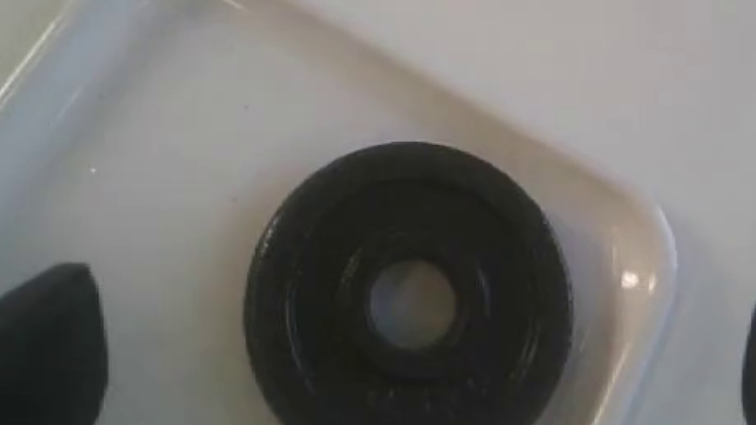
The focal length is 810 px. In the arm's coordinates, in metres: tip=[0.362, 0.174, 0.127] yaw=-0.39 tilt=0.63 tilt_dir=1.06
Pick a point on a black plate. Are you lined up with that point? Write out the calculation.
Black plate: pixel (407, 308)
Going straight down, the gripper lands at: (399, 370)
Error right in the picture ≈ 0.003 m
Error up in the picture ≈ 0.016 m
Picture right, in the arm's axes = (cos(yaw), sin(yaw)) = (cos(-0.39), sin(-0.39)) = (0.925, -0.380)
Picture up, in the arm's axes = (-sin(yaw), cos(yaw)) = (0.380, 0.925)
Move = error right * picture right + error up * picture up = 0.003 * (0.925, -0.380) + 0.016 * (0.380, 0.925) = (0.009, 0.014) m
New position = tip + move = (0.362, 0.174) + (0.009, 0.014) = (0.371, 0.188) m
Distance to move = sqrt(0.009^2 + 0.014^2) = 0.017 m
Lined up (within 0.02 m)? 0.017 < 0.02, so yes
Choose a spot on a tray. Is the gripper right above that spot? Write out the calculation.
Tray: pixel (170, 119)
Going straight down, the gripper lands at: (399, 370)
Error right in the picture ≈ -0.071 m
Error up in the picture ≈ 0.072 m
Picture right, in the arm's axes = (cos(yaw), sin(yaw)) = (cos(-0.39), sin(-0.39)) = (0.925, -0.380)
Picture up, in the arm's axes = (-sin(yaw), cos(yaw)) = (0.380, 0.925)
Move = error right * picture right + error up * picture up = -0.071 * (0.925, -0.380) + 0.072 * (0.380, 0.925) = (-0.038, 0.094) m
New position = tip + move = (0.362, 0.174) + (-0.038, 0.094) = (0.324, 0.268) m
Distance to move = sqrt((-0.038)^2 + 0.094^2) = 0.101 m
Lined up (within 0.02 m)? 0.101 >= 0.02, so no
